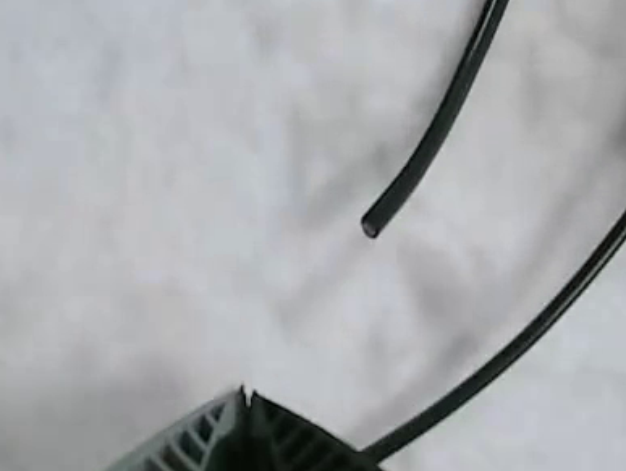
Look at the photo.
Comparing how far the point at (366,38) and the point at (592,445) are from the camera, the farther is the point at (366,38).
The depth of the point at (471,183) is 149 mm.
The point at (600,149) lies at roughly 151 mm from the camera.
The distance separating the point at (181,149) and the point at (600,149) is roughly 85 mm.
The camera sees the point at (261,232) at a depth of 147 mm.
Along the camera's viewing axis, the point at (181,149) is 151 mm out.
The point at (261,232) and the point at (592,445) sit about 75 mm from each other.
